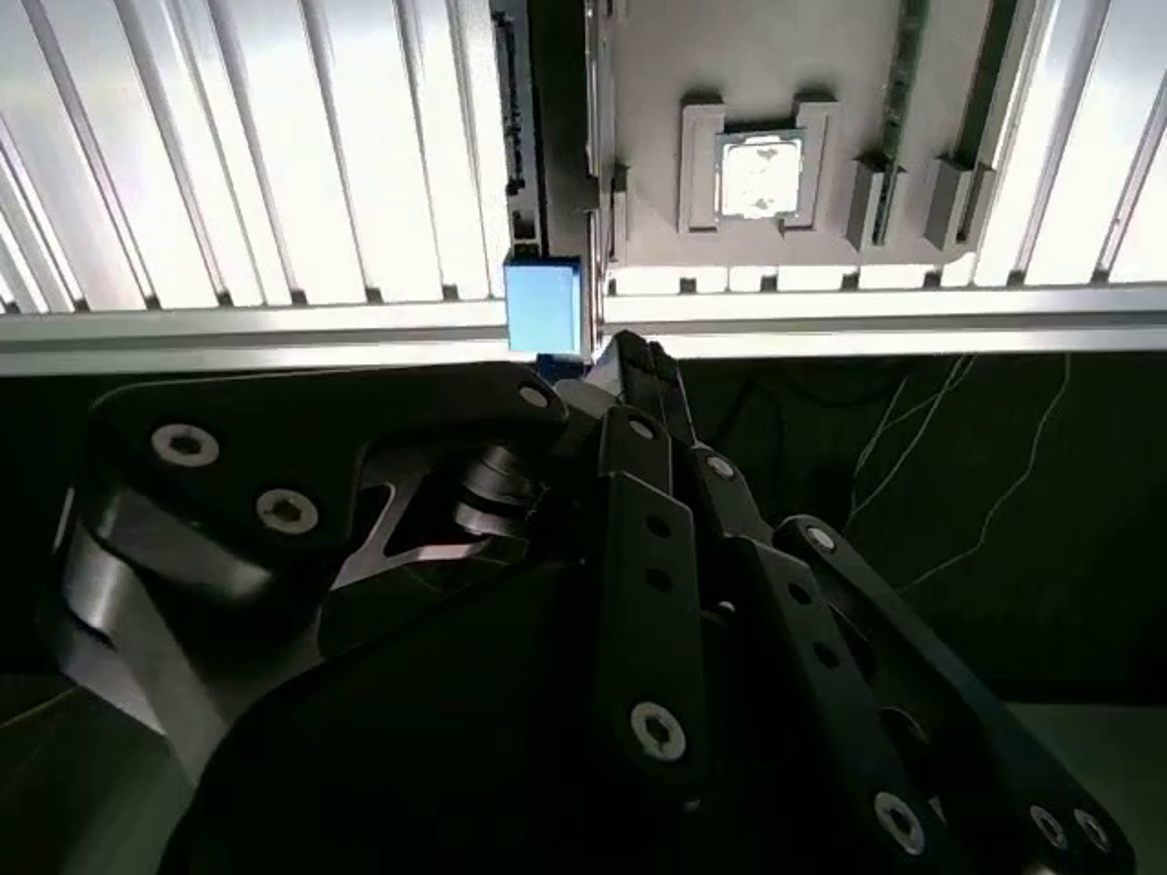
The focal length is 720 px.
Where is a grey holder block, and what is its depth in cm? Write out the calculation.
Position in the image: (702, 119)
Opposite edges: (695, 231), (704, 102)
Size in pixels = sqrt((704 - 695)^2 + (231 - 102)^2) = 129 px
Physical size: about 5.4 cm
Distance = focal length * physical size / size in pixels = 720 * 5.4 / 129 = 30.1 cm
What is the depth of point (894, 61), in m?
0.291
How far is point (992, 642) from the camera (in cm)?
171.7
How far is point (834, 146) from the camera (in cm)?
30.4
